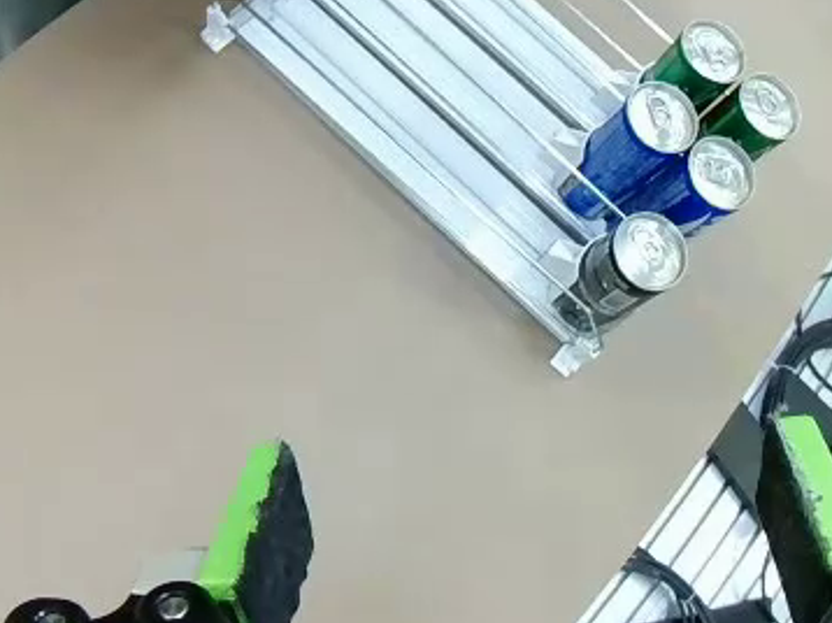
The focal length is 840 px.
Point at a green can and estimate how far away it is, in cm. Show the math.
Position in the image: (756, 115)
Edge pixels: (728, 94), (777, 143)
Size in the image = √((777 − 728)² + (143 − 94)²) = 69 px
Real size ≈ 4.9 cm
Depth = focal length × real size / size in the image = 840 × 4.9 / 69 = 59.7 cm
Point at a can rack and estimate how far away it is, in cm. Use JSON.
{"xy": [465, 89], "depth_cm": 66.3}
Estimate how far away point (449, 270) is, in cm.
61.4
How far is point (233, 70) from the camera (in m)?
0.620
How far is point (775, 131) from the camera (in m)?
0.560
